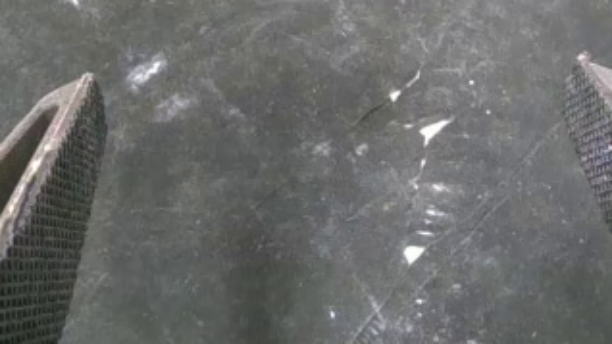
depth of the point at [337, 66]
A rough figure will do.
The point at [337, 66] has a depth from the camera of 23 cm.
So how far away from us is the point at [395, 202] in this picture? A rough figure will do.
The point at [395, 202] appears at a camera distance of 22 cm.
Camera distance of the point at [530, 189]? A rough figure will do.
Seen from the camera, the point at [530, 189] lies at a depth of 24 cm.
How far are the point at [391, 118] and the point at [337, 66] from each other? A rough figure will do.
From the point at [391, 118] to the point at [337, 66] it is 3 cm.
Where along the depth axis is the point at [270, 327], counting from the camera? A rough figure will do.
The z-distance from the camera to the point at [270, 327] is 20 cm.
